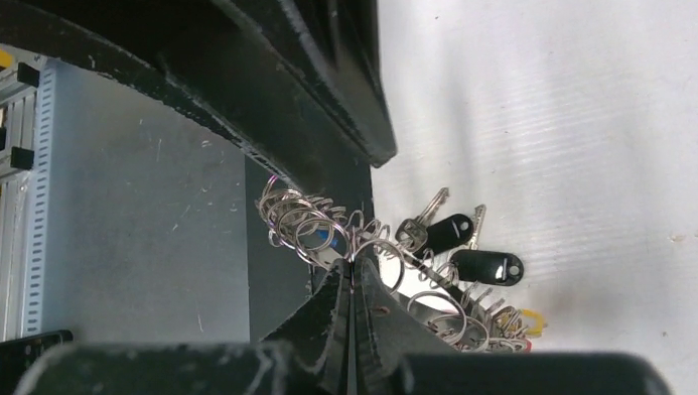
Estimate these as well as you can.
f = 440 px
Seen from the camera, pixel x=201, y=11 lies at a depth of 0.156m.
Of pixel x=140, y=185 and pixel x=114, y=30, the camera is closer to pixel x=114, y=30.
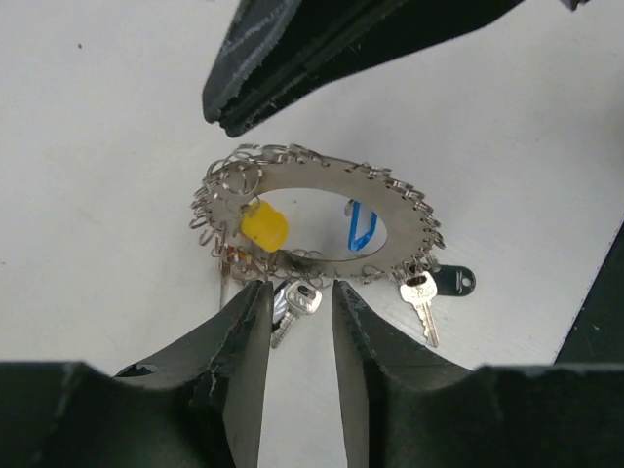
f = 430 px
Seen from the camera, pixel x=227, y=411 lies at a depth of 0.068m.
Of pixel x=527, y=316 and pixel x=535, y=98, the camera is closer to pixel x=527, y=316.
